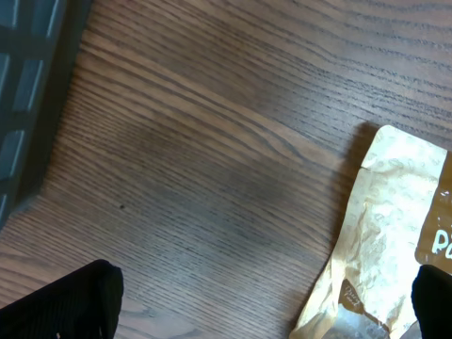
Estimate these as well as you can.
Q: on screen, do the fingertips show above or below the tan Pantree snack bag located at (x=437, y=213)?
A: below
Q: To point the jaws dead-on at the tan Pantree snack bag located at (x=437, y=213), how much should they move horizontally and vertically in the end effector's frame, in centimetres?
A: 9.9 cm right, 2.6 cm down
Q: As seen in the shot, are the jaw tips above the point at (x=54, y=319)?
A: yes
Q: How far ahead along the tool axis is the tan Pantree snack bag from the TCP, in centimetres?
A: 7.4 cm
